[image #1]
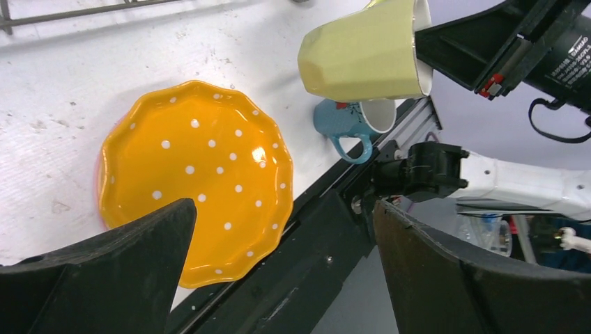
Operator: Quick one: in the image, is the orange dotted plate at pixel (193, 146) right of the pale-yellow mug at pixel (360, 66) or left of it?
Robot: left
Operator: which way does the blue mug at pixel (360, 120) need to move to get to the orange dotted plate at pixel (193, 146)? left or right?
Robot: left
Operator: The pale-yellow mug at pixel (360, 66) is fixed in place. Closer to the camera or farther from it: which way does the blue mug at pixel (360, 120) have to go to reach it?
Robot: closer
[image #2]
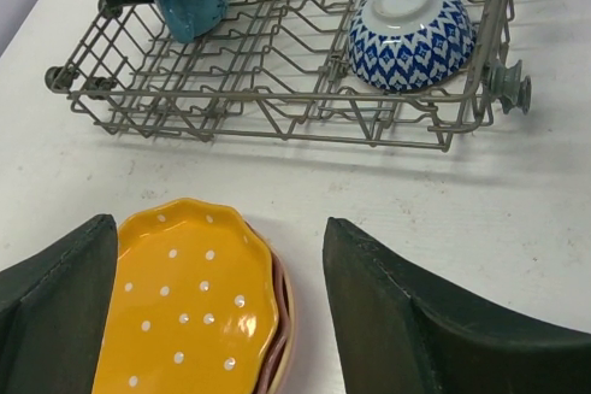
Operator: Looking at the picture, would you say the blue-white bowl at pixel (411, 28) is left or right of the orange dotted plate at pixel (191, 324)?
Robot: right
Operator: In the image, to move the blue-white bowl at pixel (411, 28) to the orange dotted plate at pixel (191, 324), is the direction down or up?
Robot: down
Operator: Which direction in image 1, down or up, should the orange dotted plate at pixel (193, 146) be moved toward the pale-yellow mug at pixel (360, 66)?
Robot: up
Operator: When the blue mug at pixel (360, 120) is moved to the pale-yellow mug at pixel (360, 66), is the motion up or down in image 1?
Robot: up
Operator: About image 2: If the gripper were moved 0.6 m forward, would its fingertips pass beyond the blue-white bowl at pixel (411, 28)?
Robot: yes
